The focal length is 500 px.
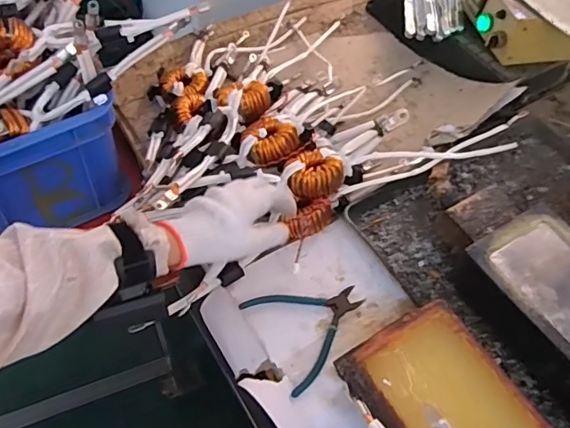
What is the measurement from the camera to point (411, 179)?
71.9cm

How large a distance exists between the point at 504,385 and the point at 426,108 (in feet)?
1.635

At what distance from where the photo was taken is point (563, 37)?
2.626 ft

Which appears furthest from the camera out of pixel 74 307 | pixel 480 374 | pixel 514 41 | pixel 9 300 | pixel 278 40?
pixel 278 40

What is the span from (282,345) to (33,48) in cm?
46.8

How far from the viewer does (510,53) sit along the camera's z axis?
0.847m

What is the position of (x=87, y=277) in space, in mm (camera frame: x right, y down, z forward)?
(-161, 52, 399)

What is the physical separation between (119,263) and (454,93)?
2.213 ft

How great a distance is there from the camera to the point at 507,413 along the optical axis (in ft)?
1.665

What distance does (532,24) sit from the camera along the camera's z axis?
79.4 cm

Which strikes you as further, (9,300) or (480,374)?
(480,374)

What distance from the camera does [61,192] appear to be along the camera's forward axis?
0.684 meters

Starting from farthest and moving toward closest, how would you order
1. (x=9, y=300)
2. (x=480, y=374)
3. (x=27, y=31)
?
1. (x=27, y=31)
2. (x=480, y=374)
3. (x=9, y=300)

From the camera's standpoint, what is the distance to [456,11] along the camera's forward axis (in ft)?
3.132

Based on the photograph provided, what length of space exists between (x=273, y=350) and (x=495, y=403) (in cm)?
24.1

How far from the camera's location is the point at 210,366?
1.275 meters

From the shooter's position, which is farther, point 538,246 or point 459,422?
point 538,246

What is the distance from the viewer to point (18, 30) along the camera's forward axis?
22.63 inches

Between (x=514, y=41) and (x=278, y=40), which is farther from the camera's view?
(x=278, y=40)

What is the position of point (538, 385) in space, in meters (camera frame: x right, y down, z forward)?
(0.292, 0.198, 0.584)

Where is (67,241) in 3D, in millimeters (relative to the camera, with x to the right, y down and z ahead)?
(-170, 21, 384)

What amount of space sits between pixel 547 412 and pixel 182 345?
0.910 metres

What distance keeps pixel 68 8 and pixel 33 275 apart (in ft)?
1.335
